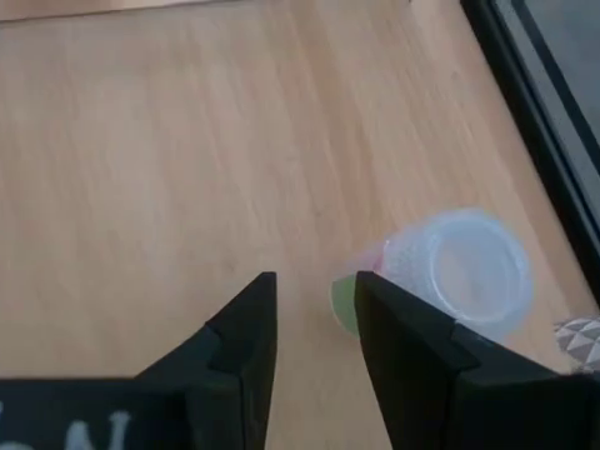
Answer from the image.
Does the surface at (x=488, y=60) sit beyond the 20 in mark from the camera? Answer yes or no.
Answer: no
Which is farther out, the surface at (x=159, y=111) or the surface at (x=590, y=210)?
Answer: surface at (x=590, y=210)
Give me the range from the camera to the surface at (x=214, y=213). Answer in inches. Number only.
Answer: 5.6
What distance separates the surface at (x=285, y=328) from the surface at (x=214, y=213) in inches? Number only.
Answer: 1.8
